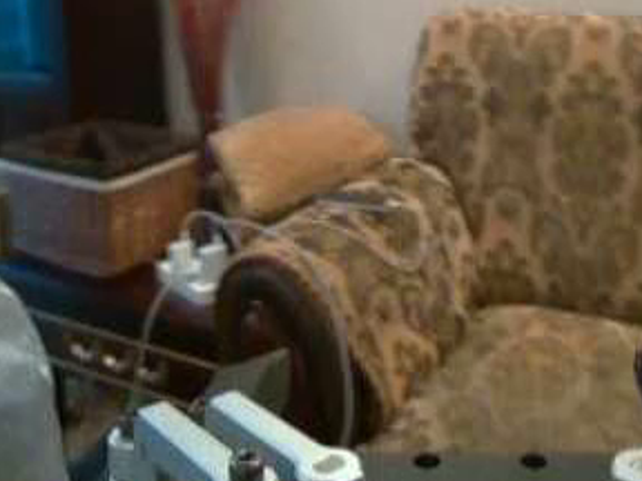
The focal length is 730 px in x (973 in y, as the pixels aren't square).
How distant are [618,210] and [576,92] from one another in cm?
22.6

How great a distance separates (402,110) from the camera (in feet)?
7.25

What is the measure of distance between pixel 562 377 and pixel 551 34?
0.62 metres

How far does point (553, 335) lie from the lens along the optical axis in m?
1.56

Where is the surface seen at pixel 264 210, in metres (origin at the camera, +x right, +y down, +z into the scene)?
(-0.134, -0.060, 1.831)

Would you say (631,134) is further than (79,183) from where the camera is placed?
No

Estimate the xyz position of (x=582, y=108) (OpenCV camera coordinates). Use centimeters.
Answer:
(60.5, -22.9, 160.4)

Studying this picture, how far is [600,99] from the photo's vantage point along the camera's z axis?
5.185 ft

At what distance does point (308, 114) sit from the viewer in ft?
6.92

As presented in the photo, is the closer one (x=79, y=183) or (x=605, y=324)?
(x=605, y=324)

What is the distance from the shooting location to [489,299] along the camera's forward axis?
1.75 m

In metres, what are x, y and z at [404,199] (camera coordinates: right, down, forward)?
(0.196, -0.074, 1.681)

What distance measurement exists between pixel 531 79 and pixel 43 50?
1608 mm

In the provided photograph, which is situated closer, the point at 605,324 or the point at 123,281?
the point at 605,324

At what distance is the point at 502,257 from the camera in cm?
172.4

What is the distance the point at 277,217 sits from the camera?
6.053 ft

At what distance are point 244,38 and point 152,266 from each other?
82.7cm

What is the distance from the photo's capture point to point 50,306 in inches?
76.15

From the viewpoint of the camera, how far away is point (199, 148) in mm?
2011

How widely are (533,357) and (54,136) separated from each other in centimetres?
137.7

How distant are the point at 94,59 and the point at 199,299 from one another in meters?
1.06
